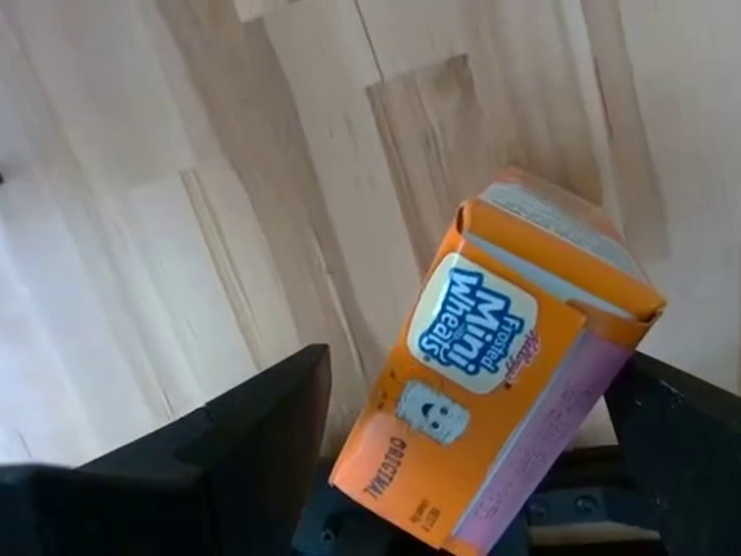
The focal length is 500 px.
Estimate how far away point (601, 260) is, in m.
0.093
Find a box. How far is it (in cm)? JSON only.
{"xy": [539, 306], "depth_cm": 8.9}
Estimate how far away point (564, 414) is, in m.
0.096
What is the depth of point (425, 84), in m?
0.202
